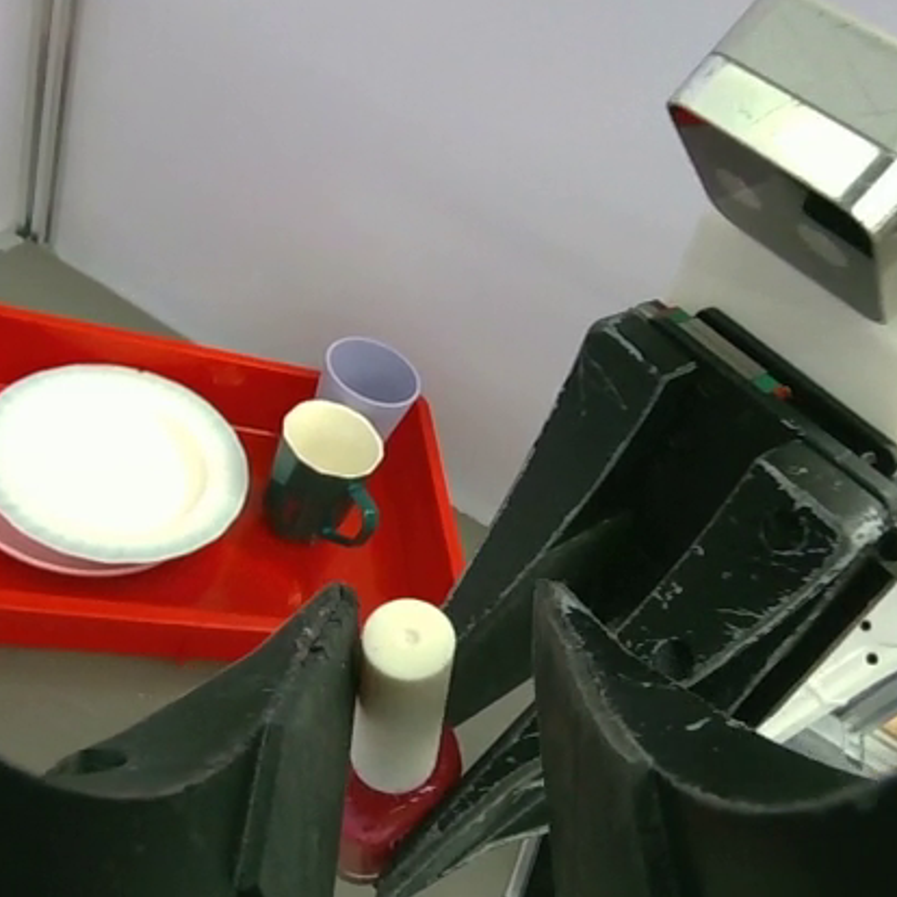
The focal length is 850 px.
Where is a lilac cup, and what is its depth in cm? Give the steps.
Position in the image: (367, 373)
Endpoints: (326, 355), (409, 406)
Size in pixels = √((409 − 326)² + (406 − 355)²) = 97 px
Physical size ≈ 8.5 cm
Distance from the camera = focal length × physical size ÷ size in pixels = 850 × 8.5 ÷ 97 = 74.5 cm
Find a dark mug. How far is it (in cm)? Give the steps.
Position in the image: (328, 458)
Endpoints: (319, 537), (330, 401)
Size in pixels = √((330 − 319)² + (537 − 401)²) = 136 px
Physical size ≈ 11.6 cm
Distance from the camera = focal length × physical size ÷ size in pixels = 850 × 11.6 ÷ 136 = 72.5 cm
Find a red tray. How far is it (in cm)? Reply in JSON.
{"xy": [33, 605], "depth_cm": 53.6}
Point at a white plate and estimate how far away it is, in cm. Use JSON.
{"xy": [111, 464], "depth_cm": 68.8}
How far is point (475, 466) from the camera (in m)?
0.884
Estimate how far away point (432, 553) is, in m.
0.741
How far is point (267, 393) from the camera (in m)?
0.792
